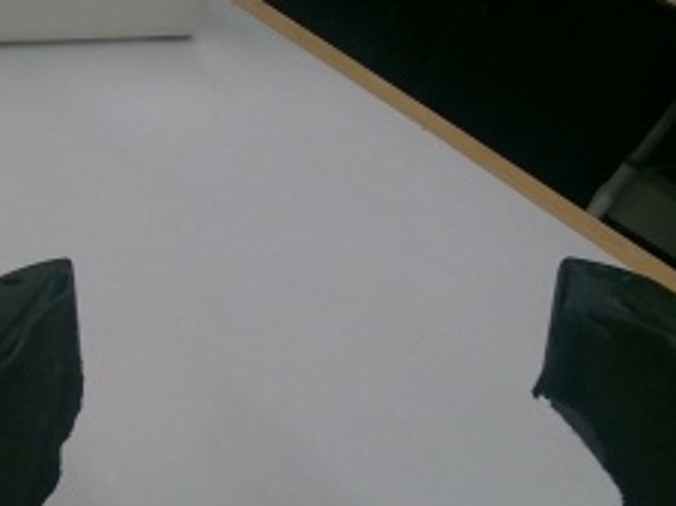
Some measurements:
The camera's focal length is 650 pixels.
### Distance of the surface at (99, 186) from the lens?
27.2cm

### Depth estimate for the surface at (582, 459), please.
26.1cm

### Please tell me the depth of the surface at (597, 424) as seen from the camera.
9.2cm

### Work out how far the surface at (403, 287) is from the camera's viewpoint.
30.5cm

### What is the range offset of the surface at (650, 22) behind the surface at (61, 489)?
89.7cm

### Quick one: depth of the surface at (647, 87)?
176.2cm

### Say how far the surface at (650, 22) is from the surface at (403, 287).
95.4cm

